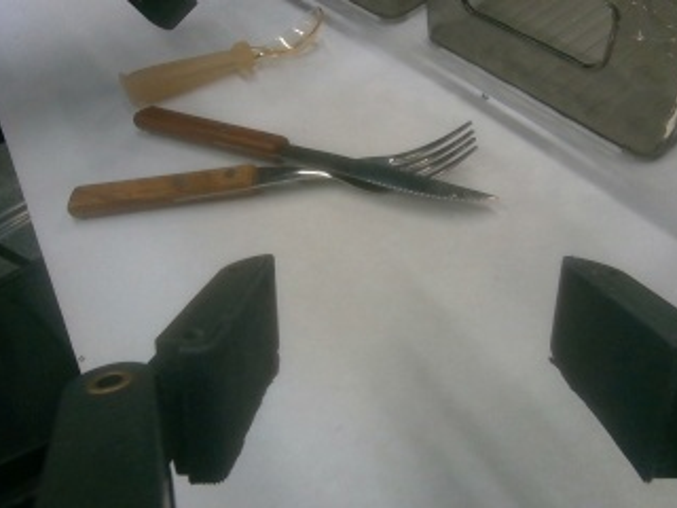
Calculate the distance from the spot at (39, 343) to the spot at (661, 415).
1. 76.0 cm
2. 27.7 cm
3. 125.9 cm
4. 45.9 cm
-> 2. 27.7 cm
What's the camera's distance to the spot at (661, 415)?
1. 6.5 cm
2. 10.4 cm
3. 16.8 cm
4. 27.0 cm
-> 1. 6.5 cm
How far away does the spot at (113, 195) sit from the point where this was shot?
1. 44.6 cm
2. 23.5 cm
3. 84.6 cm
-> 2. 23.5 cm
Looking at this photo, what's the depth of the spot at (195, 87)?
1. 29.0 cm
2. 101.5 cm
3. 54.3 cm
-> 1. 29.0 cm
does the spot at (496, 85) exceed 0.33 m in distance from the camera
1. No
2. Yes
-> 1. No
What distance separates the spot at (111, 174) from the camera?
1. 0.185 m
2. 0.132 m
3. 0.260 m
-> 3. 0.260 m
